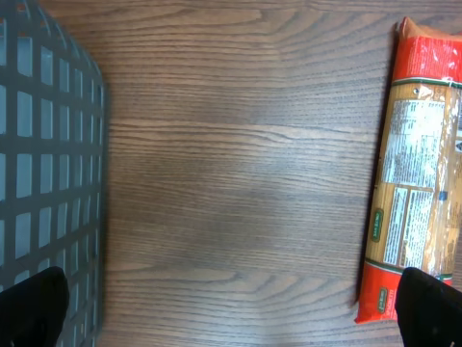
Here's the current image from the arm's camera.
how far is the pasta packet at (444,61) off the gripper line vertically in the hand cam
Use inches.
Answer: Move 1.6in up.
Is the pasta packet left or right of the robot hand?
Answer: Right for the pasta packet.
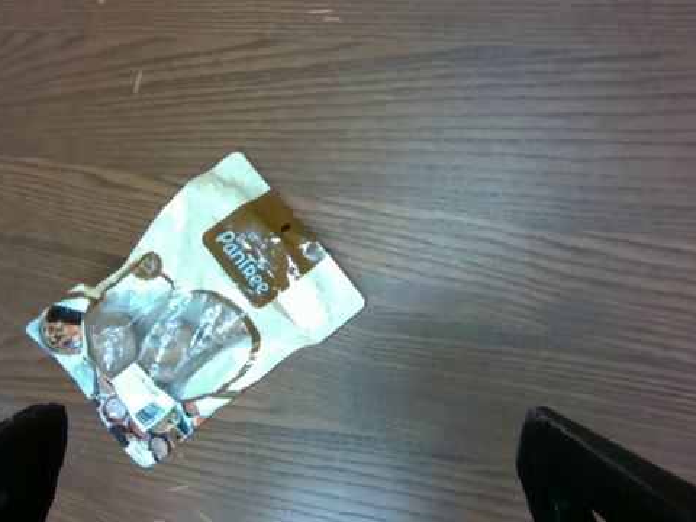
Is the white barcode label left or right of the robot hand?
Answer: Left for the white barcode label.
